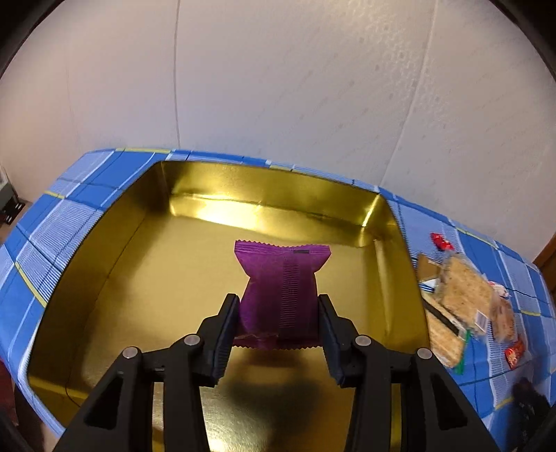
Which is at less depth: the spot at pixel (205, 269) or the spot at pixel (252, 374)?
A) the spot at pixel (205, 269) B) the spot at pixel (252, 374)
B)
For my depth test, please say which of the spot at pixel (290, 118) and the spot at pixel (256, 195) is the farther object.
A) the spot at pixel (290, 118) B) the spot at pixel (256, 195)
A)
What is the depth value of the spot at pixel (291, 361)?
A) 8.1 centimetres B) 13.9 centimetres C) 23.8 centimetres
B)
